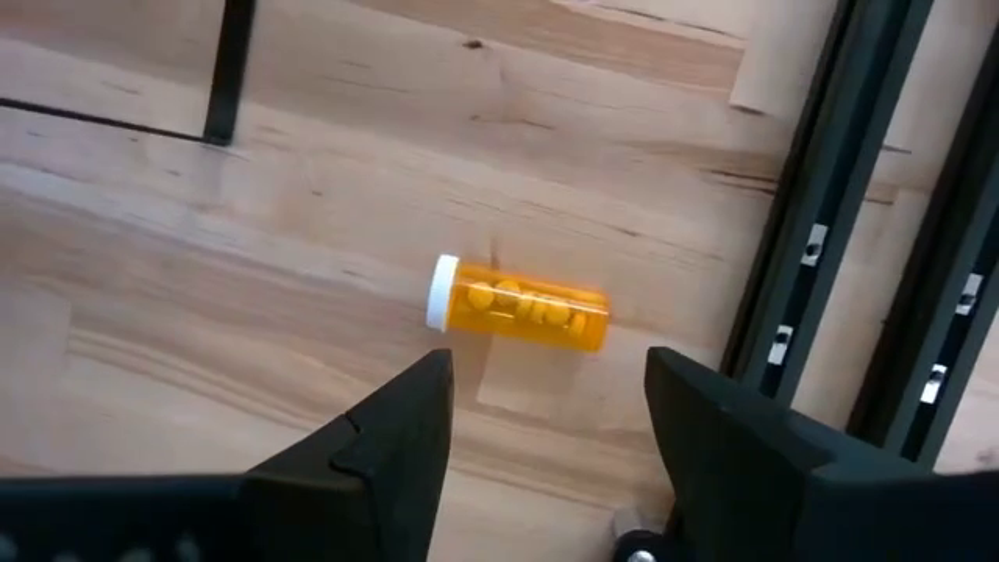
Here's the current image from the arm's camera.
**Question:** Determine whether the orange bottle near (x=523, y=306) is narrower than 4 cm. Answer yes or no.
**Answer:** yes

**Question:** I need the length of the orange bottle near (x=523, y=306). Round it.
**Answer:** approximately 7 cm

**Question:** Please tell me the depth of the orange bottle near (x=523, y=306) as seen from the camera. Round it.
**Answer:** approximately 19 cm

